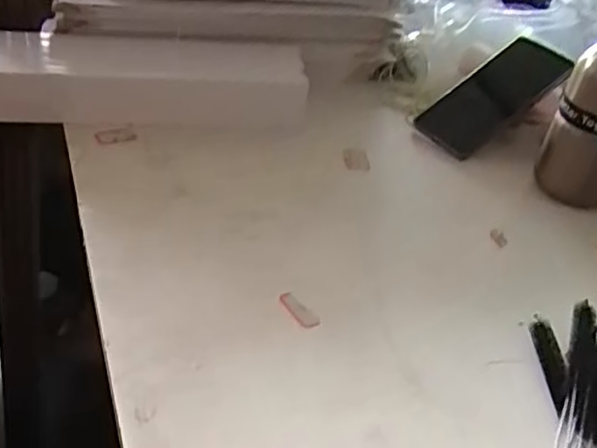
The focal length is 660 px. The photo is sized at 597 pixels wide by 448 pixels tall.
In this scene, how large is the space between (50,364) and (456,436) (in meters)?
0.805

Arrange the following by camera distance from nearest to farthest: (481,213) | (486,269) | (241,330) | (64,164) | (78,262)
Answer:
1. (241,330)
2. (486,269)
3. (481,213)
4. (64,164)
5. (78,262)

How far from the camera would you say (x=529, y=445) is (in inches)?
15.43

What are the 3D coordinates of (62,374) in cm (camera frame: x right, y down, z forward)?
(-37.2, 23.8, 104.3)

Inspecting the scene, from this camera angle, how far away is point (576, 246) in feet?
1.839

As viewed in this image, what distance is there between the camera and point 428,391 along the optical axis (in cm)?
42.3

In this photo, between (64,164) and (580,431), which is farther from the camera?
(64,164)

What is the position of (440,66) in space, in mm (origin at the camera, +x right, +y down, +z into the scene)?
(158, -176, 742)

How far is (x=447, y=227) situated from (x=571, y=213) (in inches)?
5.40

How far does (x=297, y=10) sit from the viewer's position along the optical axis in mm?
725

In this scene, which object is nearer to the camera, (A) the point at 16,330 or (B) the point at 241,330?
(B) the point at 241,330

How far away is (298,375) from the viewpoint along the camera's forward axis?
42.1cm

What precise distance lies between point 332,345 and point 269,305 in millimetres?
54

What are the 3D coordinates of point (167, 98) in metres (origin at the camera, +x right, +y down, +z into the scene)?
(-0.124, -0.119, 0.625)

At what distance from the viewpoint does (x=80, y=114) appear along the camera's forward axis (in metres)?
0.602

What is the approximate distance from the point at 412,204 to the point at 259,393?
242 millimetres

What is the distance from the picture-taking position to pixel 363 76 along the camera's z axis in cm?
74.9

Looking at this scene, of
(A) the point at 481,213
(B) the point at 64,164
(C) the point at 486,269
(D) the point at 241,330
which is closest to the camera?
(D) the point at 241,330

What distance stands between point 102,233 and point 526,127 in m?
0.418

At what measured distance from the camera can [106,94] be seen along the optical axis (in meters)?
0.598

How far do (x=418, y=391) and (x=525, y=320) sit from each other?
10.9cm

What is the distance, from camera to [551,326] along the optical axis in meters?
0.457

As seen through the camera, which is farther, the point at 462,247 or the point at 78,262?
the point at 78,262
